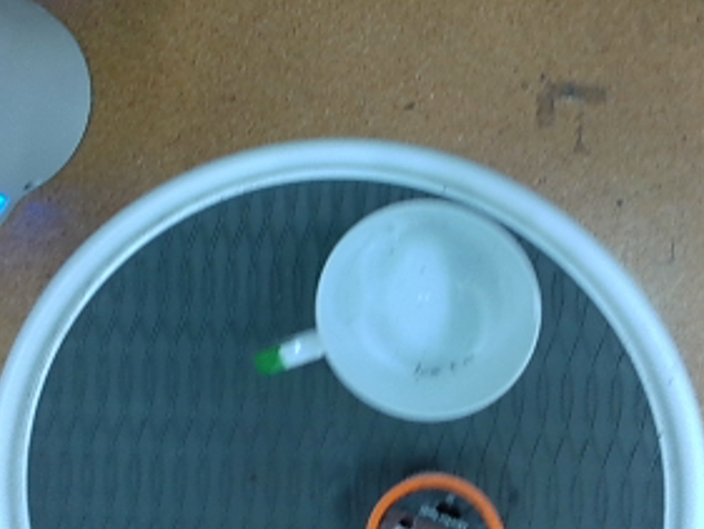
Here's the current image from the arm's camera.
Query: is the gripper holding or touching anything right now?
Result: No, nothing visibly held or touched.
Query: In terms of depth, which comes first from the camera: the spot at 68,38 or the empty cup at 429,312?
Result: empty cup at 429,312
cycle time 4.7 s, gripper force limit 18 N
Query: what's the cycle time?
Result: 4.7 s
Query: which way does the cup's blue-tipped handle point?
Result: The tip is green, and it points left.
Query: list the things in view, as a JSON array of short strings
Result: ["white cup with handle", "round tray with pale rim and dark textured surface", "round object with orange rim, partly cut off", "grey rounded device with blue light, partly cut off", "brown tabletop"]
